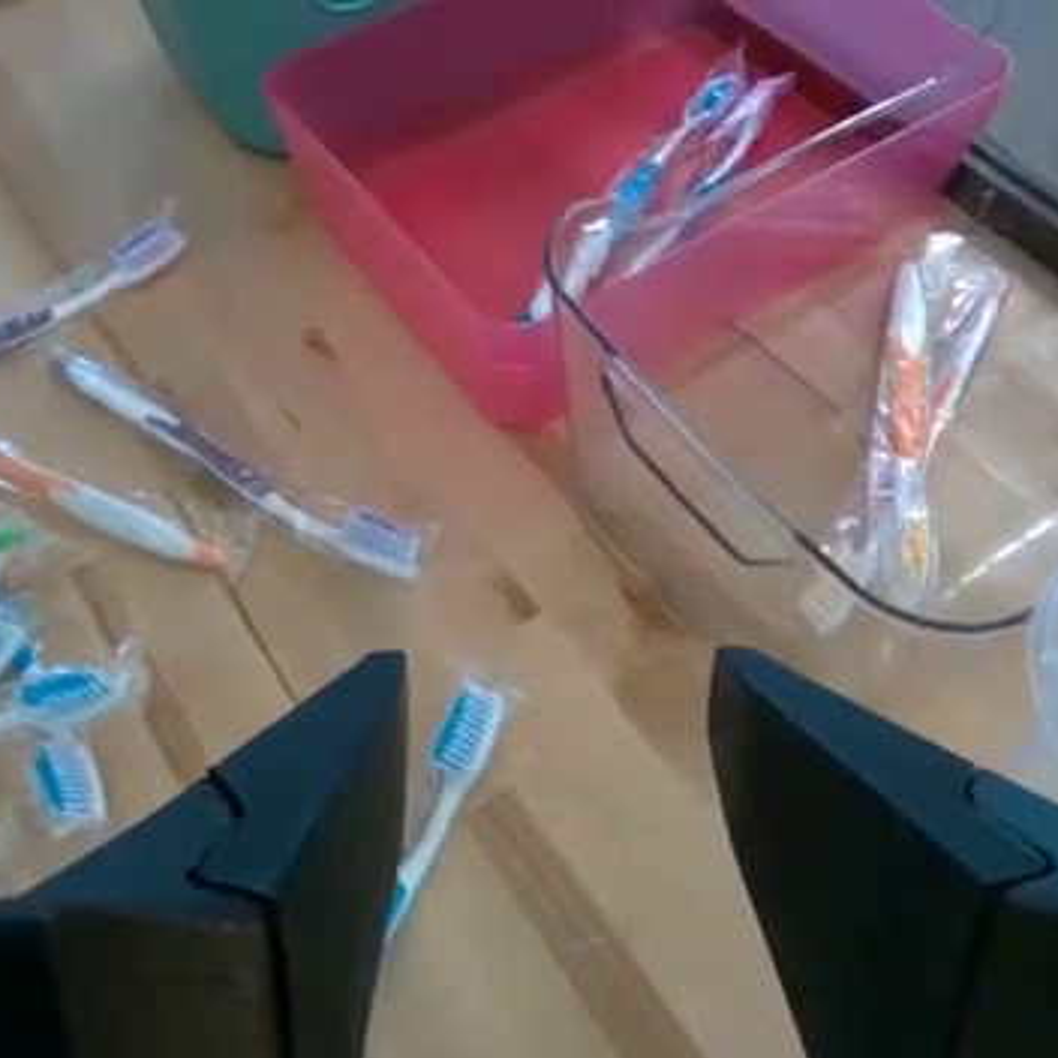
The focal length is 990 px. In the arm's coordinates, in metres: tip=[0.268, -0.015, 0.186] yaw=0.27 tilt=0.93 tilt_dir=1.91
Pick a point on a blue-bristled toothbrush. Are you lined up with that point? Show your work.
Blue-bristled toothbrush: at (446, 764)
Where the gripper would land, going straight down: (592, 977)
Gap right in the picture ≈ -0.042 m
Gap up in the picture ≈ 0.059 m
Picture right, in the arm's axes = (cos(yaw), sin(yaw)) = (cos(0.27), sin(0.27)) = (0.964, 0.267)
Picture up, in the arm's axes = (-sin(yaw), cos(yaw)) = (-0.267, 0.964)
Move = gap right × picture right + gap up × picture up = -0.042 × (0.964, 0.267) + 0.059 × (-0.267, 0.964) = (-0.056, 0.046) m
Target = tip + move = (0.268, -0.015) + (-0.056, 0.046) = (0.212, 0.031) m
Length of the move = √((-0.056)² + 0.046²) = 0.072 m
Lined up (within 0.02 m)? 0.072 ≥ 0.02, so no
